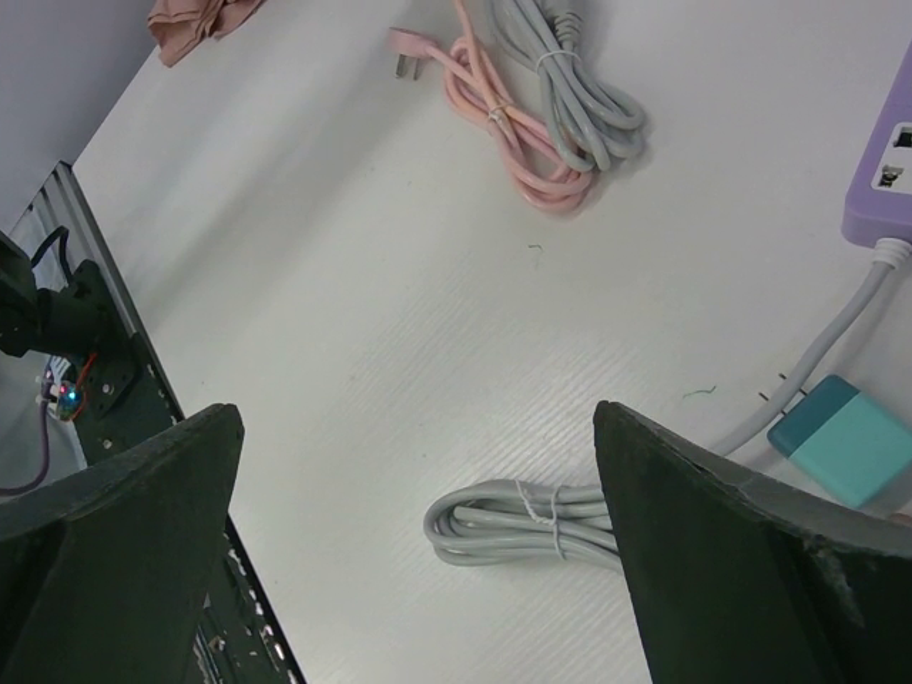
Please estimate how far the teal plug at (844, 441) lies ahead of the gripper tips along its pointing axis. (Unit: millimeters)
51 mm in the pointing direction.

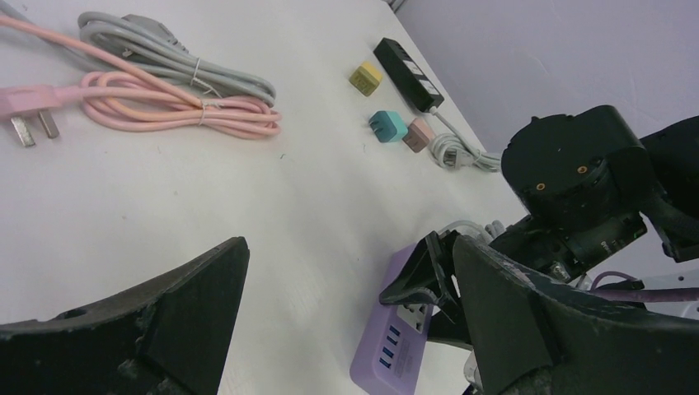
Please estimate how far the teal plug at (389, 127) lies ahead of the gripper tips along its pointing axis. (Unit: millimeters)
314 mm in the pointing direction.

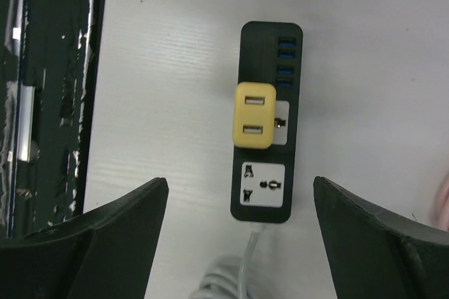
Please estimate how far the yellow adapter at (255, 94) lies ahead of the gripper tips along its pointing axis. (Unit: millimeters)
53 mm in the pointing direction.

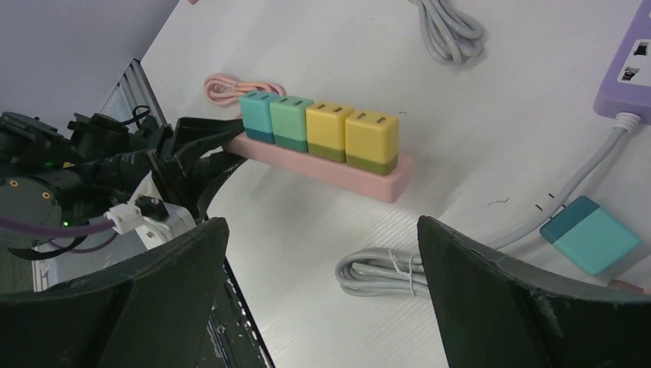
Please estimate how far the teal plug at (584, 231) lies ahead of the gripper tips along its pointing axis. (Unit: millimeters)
41 mm in the pointing direction.

